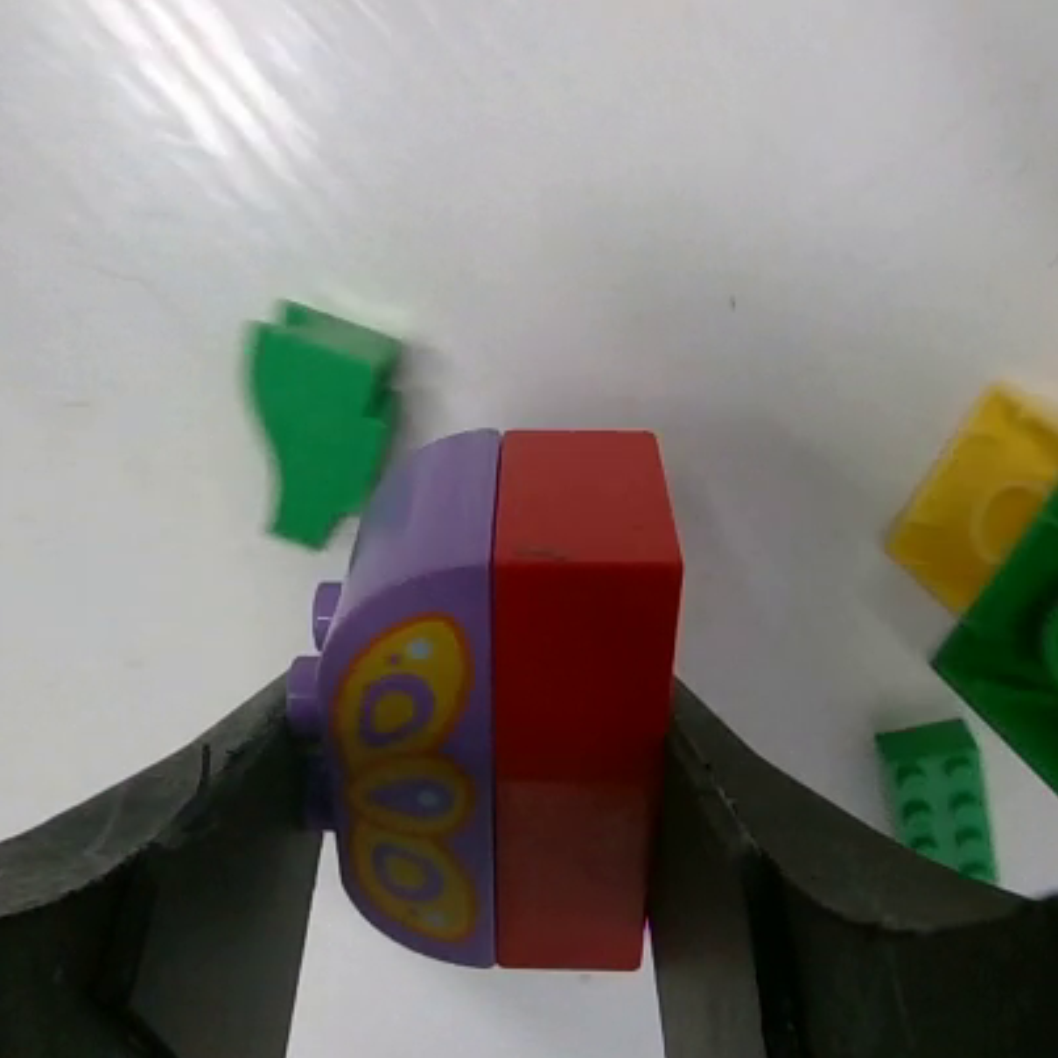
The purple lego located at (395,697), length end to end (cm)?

Roughly 6 cm.

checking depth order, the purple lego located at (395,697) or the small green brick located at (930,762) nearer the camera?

The purple lego is nearer.

